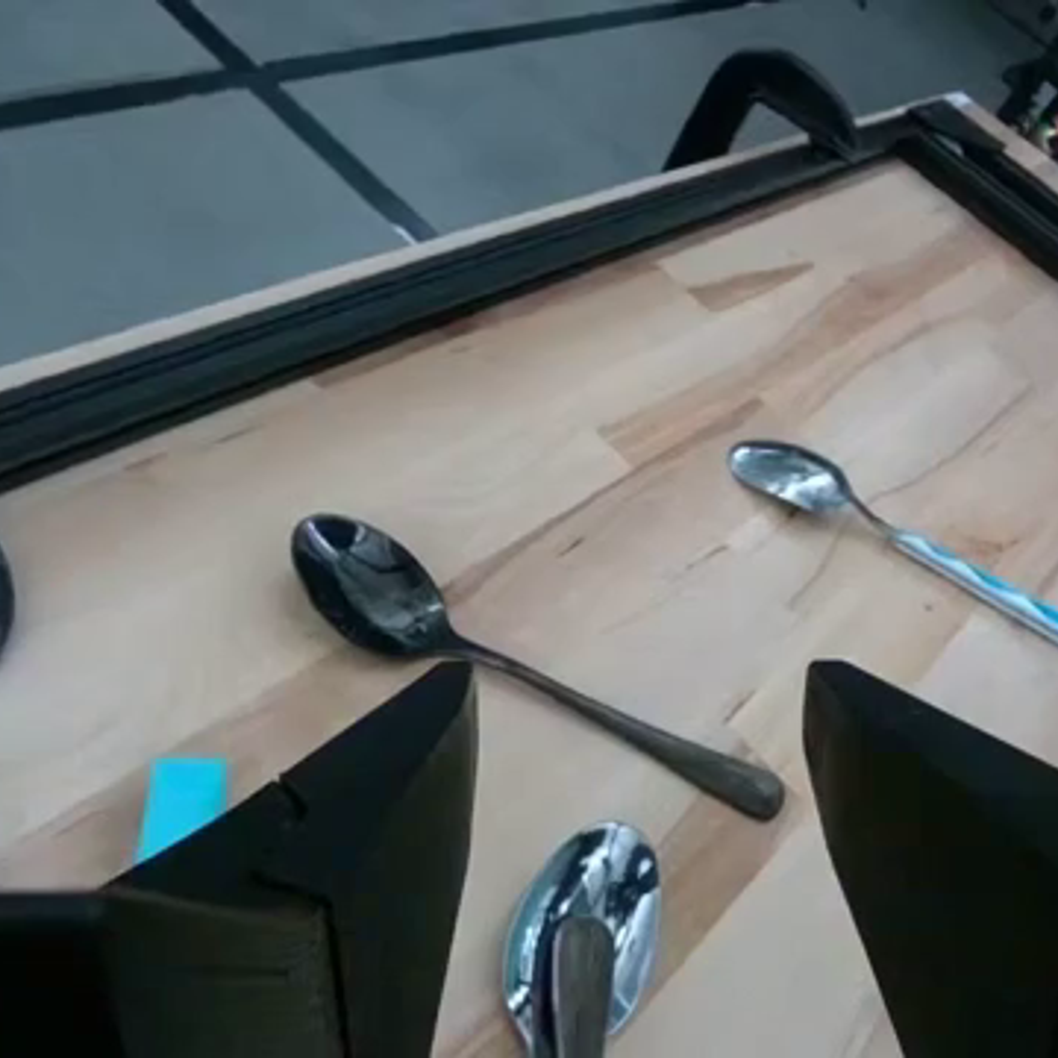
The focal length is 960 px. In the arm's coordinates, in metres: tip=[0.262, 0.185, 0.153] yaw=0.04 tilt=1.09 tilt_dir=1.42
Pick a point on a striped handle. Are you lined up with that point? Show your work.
Striped handle: pixel (915, 545)
Where the gripper would land, going straight down: (371, 1032)
Gap right in the picture ≈ 0.203 m
Gap up in the picture ≈ 0.199 m
Picture right, in the arm's axes = (cos(yaw), sin(yaw)) = (cos(0.04), sin(0.04)) = (0.999, 0.040)
Picture up, in the arm's axes = (-sin(yaw), cos(yaw)) = (-0.040, 0.999)
Move = gap right * picture right + gap up * picture up = 0.203 * (0.999, 0.040) + 0.199 * (-0.040, 0.999) = (0.195, 0.207) m
Goal = tip + move = (0.262, 0.185) + (0.195, 0.207) = (0.457, 0.392) m
Distance to move = sqrt(0.195^2 + 0.207^2) = 0.284 m
Lined up (within 0.02 m)? 0.284 >= 0.02, so no
